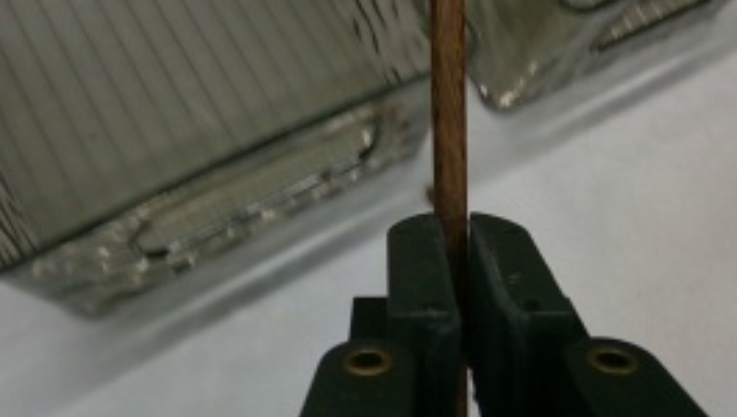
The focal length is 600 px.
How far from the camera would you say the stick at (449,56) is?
9.2 cm

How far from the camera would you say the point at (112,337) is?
21.5 cm

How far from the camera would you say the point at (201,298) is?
22.4 cm

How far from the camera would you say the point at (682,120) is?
27.9 cm

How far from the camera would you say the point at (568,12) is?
19.6 cm

